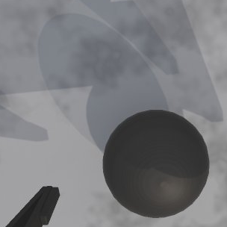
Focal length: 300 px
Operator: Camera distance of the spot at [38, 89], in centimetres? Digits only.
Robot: 13.8
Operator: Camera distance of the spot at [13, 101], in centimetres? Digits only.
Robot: 13.9
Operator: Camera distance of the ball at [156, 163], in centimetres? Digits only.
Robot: 10.0
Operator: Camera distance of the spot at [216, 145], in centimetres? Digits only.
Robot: 14.2
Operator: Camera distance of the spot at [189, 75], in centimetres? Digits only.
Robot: 13.5
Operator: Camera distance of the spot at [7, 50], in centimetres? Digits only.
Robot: 13.5
